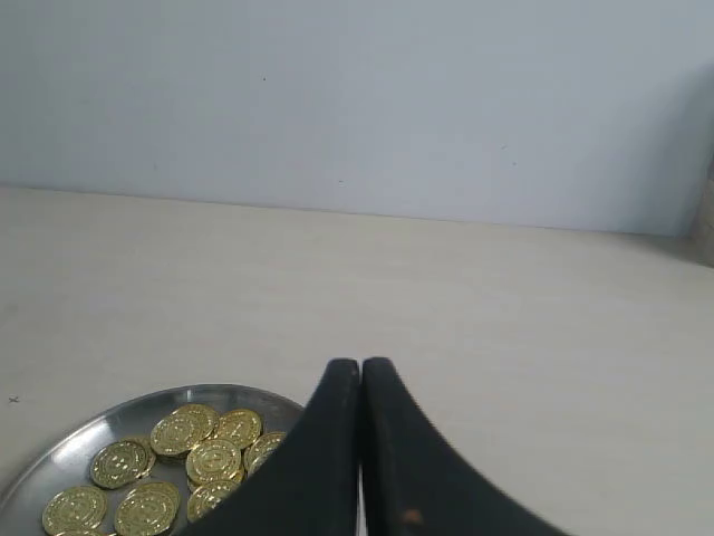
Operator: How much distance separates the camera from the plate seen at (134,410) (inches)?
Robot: about 14.8in
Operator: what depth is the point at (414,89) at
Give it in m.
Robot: about 0.621m
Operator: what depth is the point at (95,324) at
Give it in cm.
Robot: about 48.4cm
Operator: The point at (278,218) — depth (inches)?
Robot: about 27.2in
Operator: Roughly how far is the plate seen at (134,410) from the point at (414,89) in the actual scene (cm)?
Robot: about 43.5cm
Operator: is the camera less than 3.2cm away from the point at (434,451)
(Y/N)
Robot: N
